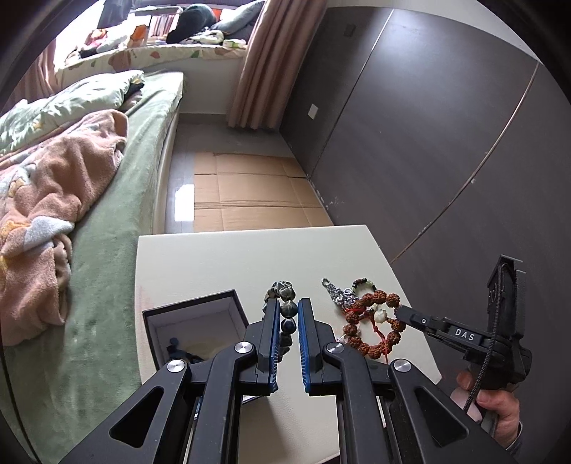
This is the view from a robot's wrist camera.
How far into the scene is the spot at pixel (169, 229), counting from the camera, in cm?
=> 80.6 cm
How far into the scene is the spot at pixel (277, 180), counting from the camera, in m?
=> 1.210 m
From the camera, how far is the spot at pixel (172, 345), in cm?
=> 20.5 cm
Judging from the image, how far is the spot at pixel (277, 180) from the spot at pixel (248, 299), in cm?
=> 103.3 cm
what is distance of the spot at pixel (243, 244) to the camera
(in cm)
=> 33.3 cm
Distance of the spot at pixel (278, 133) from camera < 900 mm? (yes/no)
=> No
